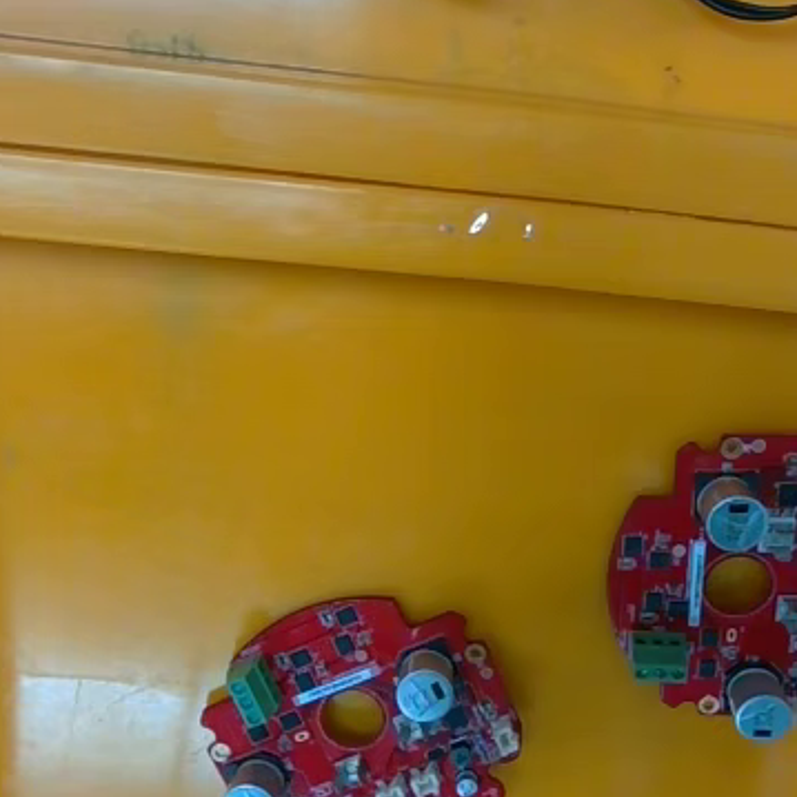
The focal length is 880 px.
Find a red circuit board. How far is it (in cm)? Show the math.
Position in the image: (329, 793)
Edge pixels: (285, 776), (496, 671)
Span in pixels = sqrt((496 - 285)^2 + (776 - 671)^2) = 236 px
Real span: about 7.2 cm
Distance = focal length * real span / span in pixels = 880 * 7.2 / 236 = 26.8 cm
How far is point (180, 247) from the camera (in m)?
0.156
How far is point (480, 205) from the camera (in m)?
0.155
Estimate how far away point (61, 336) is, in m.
0.223
